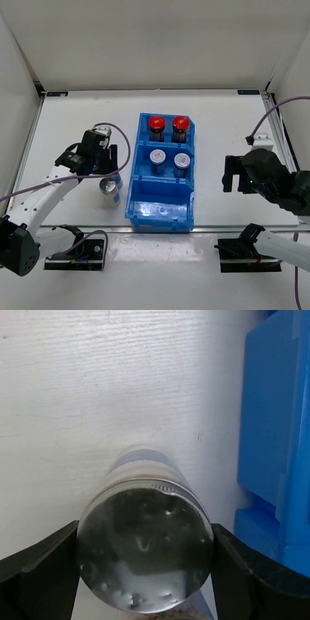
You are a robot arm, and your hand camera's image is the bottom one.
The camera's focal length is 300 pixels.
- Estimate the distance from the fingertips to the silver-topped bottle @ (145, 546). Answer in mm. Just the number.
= 30
